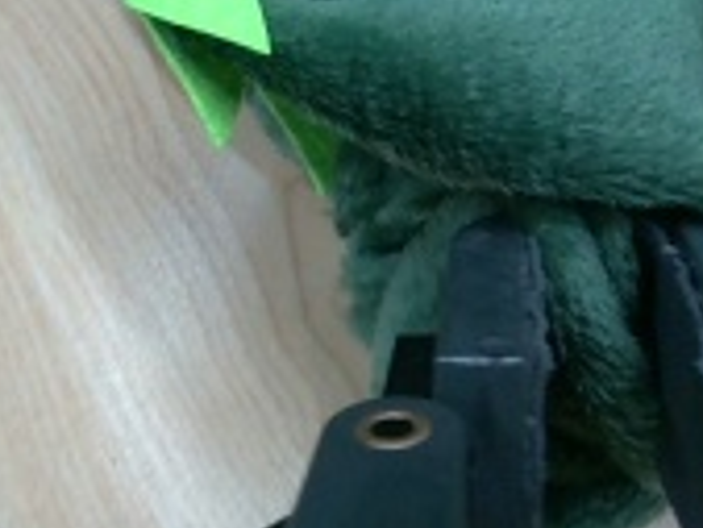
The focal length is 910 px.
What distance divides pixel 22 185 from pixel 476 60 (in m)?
0.100

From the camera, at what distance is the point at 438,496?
6.3 cm

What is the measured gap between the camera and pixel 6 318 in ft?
0.492

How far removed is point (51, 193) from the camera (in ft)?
0.526

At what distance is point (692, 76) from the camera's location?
0.090 meters

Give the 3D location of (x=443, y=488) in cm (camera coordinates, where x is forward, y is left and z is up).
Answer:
(6.4, -0.7, -1.6)

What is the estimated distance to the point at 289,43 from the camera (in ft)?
0.300

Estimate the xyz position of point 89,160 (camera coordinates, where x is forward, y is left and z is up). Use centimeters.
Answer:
(16.3, 4.3, 1.8)

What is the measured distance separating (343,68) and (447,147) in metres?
0.013

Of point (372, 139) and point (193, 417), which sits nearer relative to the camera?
point (372, 139)

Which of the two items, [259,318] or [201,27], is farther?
[259,318]

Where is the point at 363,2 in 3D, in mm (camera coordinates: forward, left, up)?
(92, -2, 27)

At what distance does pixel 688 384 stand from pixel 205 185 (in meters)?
0.100

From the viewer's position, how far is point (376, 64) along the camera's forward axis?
8.9 centimetres

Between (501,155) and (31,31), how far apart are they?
12.0 cm

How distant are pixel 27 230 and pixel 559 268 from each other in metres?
0.098

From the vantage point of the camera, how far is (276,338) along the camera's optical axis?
145 millimetres

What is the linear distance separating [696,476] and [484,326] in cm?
2.3

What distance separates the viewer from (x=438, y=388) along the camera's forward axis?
0.075 m

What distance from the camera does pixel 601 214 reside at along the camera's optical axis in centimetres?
9.4

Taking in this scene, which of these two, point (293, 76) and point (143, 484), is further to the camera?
point (143, 484)
